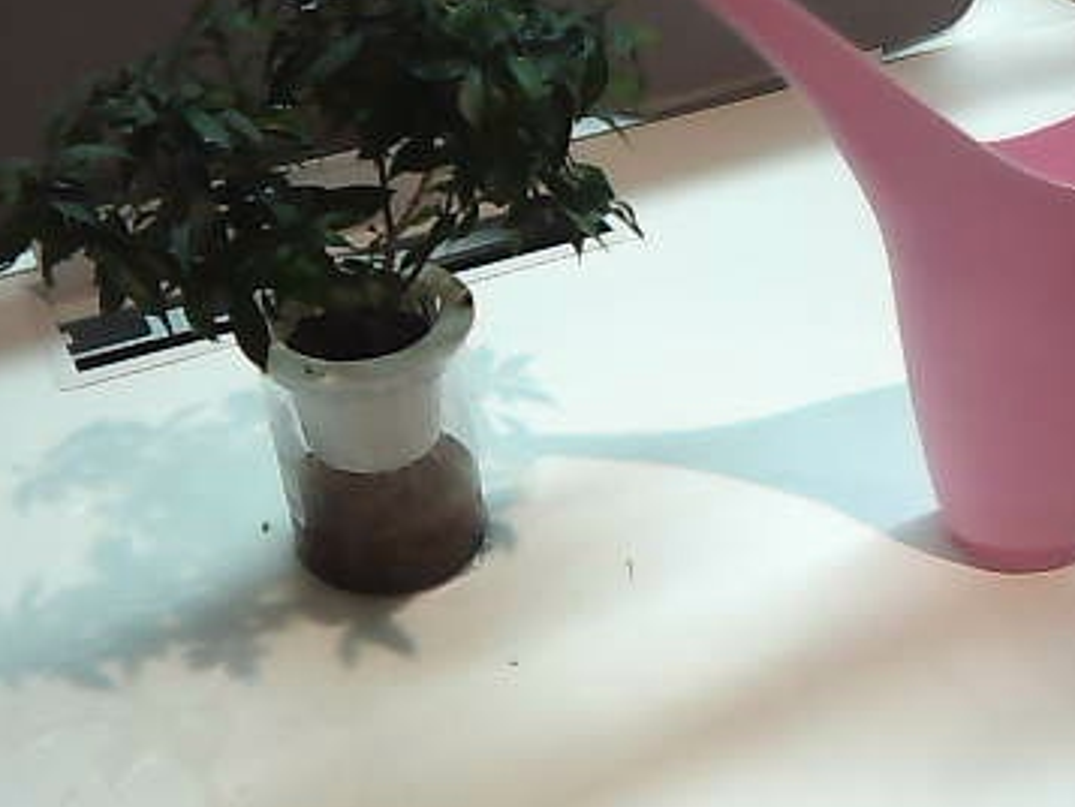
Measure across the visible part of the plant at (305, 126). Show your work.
Real span ≈ 22.6 cm
Edge pixels: (97, 80), (614, 196)
Span in the image = √((614 − 97)² + (196 − 80)²) = 530 px
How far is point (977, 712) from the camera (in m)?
0.64
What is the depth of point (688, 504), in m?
0.75
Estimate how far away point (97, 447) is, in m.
0.79
